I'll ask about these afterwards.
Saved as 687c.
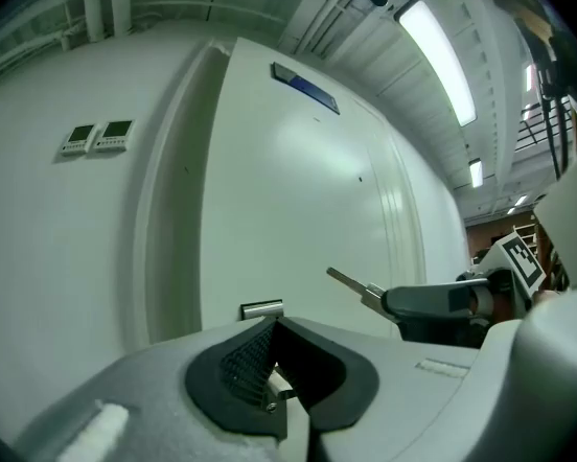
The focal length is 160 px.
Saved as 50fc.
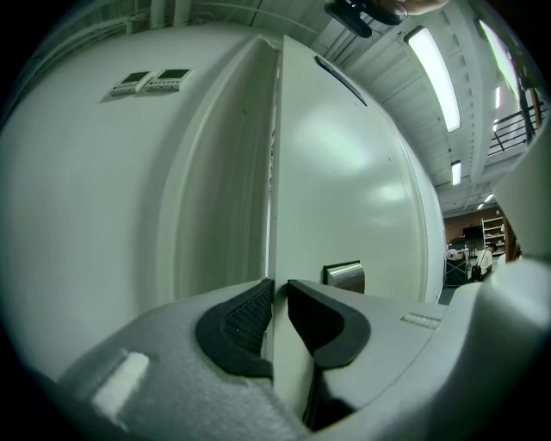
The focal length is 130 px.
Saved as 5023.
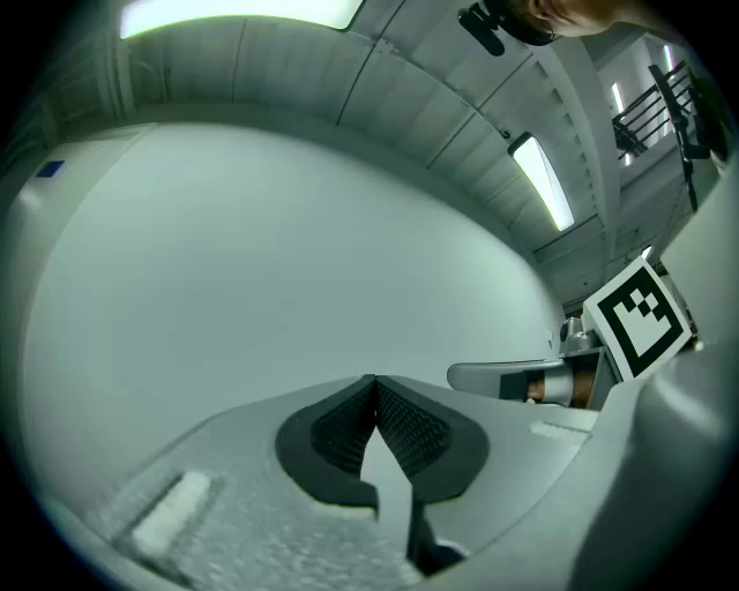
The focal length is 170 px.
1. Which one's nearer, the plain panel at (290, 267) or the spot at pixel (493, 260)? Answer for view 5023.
The plain panel at (290, 267).
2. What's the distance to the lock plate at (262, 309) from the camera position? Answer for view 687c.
210 millimeters.
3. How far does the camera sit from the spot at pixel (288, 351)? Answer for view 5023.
330 millimeters.
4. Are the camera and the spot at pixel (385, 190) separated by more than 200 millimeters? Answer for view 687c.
Yes.
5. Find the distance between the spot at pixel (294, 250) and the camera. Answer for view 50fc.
122 millimeters.
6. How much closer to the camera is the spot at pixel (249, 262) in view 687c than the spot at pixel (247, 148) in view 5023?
234 millimeters.
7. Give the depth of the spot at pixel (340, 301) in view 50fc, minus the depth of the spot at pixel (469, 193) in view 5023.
-1217 millimeters.
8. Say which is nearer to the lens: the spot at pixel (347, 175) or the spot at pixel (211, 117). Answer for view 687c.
The spot at pixel (211, 117).
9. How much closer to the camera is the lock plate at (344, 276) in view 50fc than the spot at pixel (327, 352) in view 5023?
238 millimeters.
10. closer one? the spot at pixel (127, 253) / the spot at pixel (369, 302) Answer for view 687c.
The spot at pixel (369, 302).
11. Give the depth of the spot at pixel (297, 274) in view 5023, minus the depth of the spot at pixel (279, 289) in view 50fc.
289 millimeters.
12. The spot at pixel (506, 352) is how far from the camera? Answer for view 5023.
710 millimeters.
